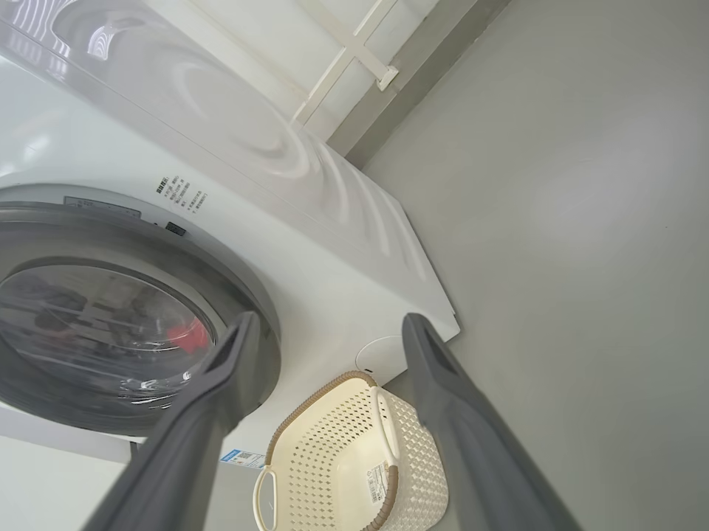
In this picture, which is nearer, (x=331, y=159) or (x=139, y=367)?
(x=139, y=367)

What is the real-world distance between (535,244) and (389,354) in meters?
0.280

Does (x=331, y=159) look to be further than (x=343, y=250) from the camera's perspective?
Yes

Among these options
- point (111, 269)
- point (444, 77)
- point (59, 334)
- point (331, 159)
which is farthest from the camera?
point (444, 77)

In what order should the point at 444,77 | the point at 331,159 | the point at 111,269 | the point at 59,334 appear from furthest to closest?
the point at 444,77 → the point at 331,159 → the point at 59,334 → the point at 111,269

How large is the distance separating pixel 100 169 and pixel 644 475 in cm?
60.5

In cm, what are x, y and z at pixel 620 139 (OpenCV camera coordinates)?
(37.8, -17.9, 56.0)

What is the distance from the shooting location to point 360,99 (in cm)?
129.5

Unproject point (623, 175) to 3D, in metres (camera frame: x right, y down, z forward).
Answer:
(0.364, -0.122, 0.529)

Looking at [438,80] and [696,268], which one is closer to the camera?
[696,268]

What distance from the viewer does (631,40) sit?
24.62 inches

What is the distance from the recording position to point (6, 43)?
275mm

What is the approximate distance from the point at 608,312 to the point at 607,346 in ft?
0.146

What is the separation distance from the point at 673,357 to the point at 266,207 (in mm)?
452

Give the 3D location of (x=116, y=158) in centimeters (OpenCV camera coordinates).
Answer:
(-22.6, -10.3, 32.9)

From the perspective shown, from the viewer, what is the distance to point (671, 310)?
409 mm

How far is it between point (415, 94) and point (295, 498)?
1066 mm

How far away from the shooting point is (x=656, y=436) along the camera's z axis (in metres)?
0.360

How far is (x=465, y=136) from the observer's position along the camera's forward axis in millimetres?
859

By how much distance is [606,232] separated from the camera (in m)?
0.507

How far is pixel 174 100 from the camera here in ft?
1.364

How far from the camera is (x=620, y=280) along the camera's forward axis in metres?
0.464

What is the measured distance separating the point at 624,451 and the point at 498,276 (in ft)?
0.959
